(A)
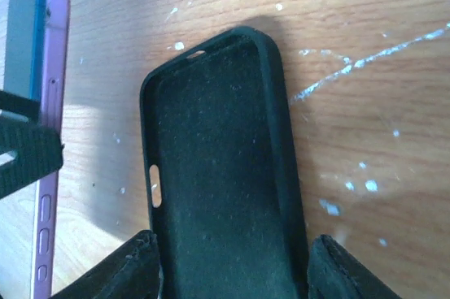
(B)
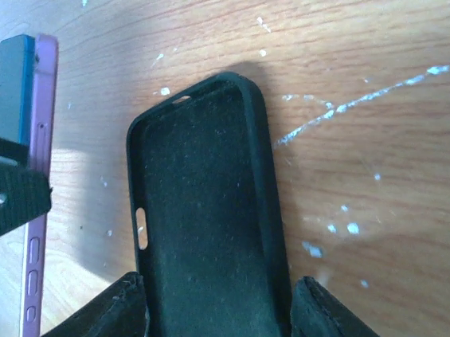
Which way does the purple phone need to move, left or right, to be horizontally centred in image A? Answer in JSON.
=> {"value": "right"}
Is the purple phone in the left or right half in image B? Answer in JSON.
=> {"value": "left"}
